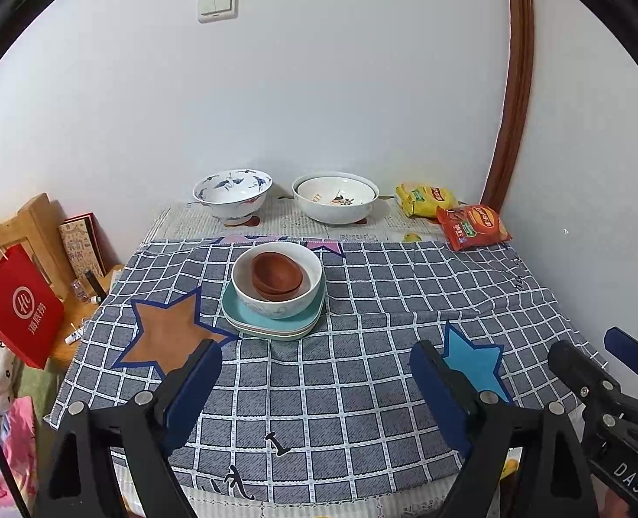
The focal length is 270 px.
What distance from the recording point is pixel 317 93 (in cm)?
54.6

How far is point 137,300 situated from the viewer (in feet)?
1.162

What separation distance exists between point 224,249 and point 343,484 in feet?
1.398

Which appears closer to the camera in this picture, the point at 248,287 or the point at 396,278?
the point at 248,287

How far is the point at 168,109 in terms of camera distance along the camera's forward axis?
50.4 centimetres

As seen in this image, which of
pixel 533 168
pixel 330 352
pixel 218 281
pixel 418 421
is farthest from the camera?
pixel 533 168

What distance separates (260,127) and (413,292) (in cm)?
50.4

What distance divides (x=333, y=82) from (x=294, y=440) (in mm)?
686

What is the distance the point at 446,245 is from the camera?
54.0cm

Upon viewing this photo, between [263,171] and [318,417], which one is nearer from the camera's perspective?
[318,417]

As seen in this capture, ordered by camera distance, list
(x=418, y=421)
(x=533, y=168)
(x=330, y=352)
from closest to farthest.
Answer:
(x=418, y=421) → (x=330, y=352) → (x=533, y=168)

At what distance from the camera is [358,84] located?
1.767 ft

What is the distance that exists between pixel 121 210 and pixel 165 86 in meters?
0.387

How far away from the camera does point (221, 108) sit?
1.752ft

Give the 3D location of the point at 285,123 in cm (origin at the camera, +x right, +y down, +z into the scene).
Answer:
(-8.1, -32.8, 58.3)

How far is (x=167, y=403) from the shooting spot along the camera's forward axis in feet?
0.211

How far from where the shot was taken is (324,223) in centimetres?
59.2

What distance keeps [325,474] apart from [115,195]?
833 millimetres

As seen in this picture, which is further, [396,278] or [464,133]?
[464,133]

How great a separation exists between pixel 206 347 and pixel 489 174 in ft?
2.990

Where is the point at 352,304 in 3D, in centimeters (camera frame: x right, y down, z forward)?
(5.2, 7.0, 40.5)

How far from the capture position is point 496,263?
0.506 meters

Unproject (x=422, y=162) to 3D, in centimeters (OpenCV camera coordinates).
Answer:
(29.3, -27.5, 67.9)
